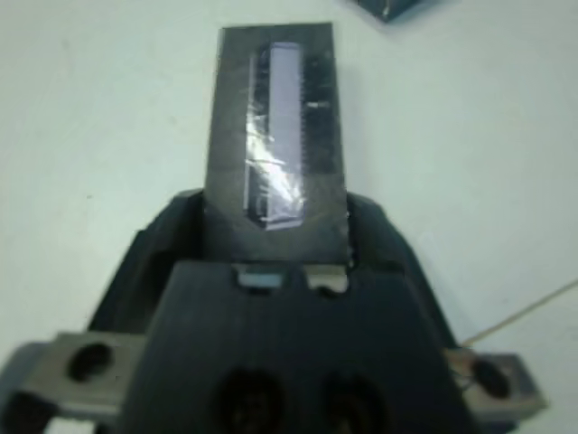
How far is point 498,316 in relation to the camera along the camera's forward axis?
0.325ft

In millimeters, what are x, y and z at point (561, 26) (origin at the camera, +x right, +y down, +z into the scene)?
(157, -106, 134)

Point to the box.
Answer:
(389, 8)

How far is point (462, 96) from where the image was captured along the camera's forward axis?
0.418 ft

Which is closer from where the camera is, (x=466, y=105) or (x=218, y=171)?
(x=218, y=171)

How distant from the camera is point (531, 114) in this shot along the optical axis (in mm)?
121

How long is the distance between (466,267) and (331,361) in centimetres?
9.2

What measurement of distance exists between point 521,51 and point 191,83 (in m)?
0.173

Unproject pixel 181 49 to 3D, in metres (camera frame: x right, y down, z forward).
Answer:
(-0.055, -0.098, 0.153)

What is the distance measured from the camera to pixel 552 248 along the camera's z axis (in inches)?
4.08

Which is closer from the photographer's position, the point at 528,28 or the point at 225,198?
the point at 225,198

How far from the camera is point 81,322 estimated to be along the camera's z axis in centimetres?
11.4

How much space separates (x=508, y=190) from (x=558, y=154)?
0.032 meters

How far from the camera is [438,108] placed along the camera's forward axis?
0.127m

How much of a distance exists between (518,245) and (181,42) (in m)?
0.197

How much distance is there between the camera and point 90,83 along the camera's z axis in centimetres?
15.3

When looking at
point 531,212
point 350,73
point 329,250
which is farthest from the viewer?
point 350,73

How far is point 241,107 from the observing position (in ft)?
0.337
